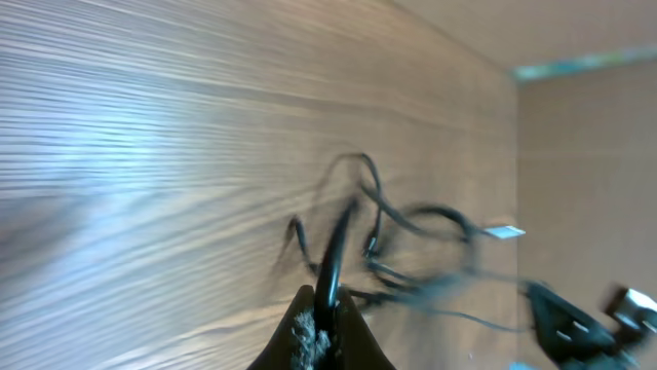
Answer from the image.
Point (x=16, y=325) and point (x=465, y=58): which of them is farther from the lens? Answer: point (x=465, y=58)
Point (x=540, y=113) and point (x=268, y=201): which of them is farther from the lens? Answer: point (x=540, y=113)
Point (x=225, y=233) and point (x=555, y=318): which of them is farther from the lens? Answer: point (x=555, y=318)
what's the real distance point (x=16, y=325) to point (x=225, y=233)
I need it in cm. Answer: 14.5 cm
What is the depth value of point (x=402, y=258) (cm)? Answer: 51.4 cm
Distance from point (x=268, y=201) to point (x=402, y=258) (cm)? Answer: 26.7 cm
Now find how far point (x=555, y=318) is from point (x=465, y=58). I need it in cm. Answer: 49.7 cm
